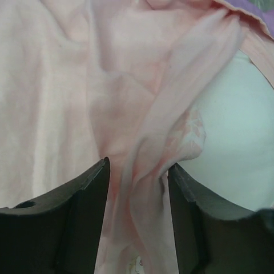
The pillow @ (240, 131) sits 12.0 cm from the gripper's fingertips.
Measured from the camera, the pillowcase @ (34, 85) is 16.3 cm away.
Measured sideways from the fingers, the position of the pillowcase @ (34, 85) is 7.8 cm to the left.
